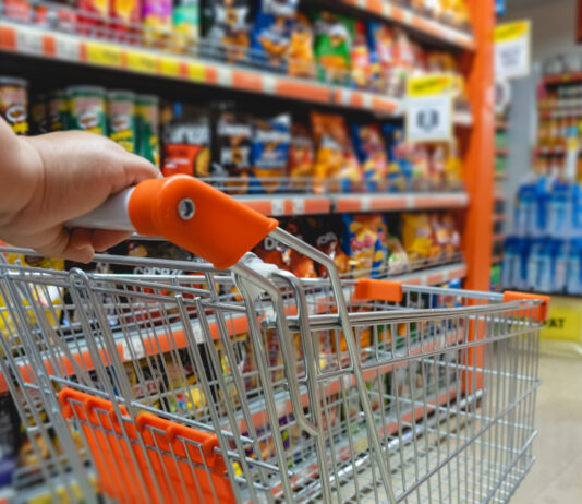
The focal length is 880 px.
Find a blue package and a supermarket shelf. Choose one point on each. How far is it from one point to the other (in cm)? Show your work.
Blue package: at (269, 152), depth ≈ 295.6 cm
Supermarket shelf: at (398, 202), depth ≈ 317.0 cm
Offset in the image plane ≈ 48.7 cm
Depth offset = 317.0 - 295.6 = 21.4 cm
Straight-line distance = sqrt(offset in the image plane^2 + depth offset^2) = sqrt(48.7^2 + 21.4^2) = 53.2 cm
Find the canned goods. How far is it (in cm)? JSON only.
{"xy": [147, 127], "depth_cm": 255.0}
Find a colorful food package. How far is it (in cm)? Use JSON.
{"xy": [234, 146], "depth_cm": 281.2}
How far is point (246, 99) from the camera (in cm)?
312.7
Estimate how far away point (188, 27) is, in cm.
268.1
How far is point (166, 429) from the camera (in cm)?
181.1
